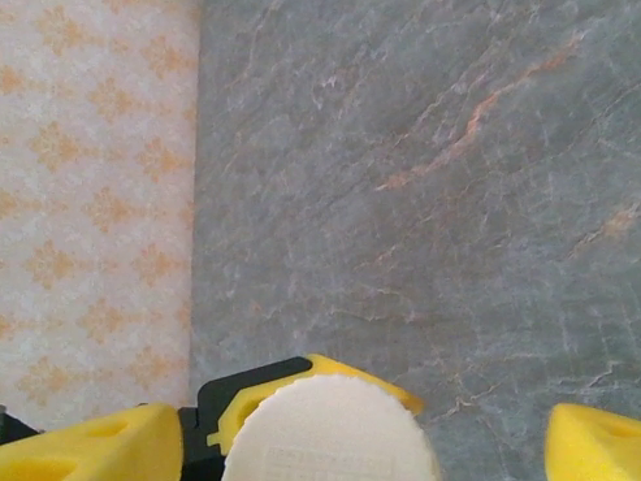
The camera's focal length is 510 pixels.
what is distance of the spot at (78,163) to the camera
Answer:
About 65.8 centimetres
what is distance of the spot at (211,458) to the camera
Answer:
About 15.4 centimetres
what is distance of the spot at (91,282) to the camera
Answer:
About 67.3 centimetres
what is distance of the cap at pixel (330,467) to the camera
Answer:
About 9.5 centimetres
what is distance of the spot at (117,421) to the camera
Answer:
About 8.5 centimetres
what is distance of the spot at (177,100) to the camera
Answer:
About 72.6 centimetres
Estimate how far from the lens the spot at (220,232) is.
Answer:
About 62.0 centimetres
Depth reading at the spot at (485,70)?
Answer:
About 31.5 centimetres
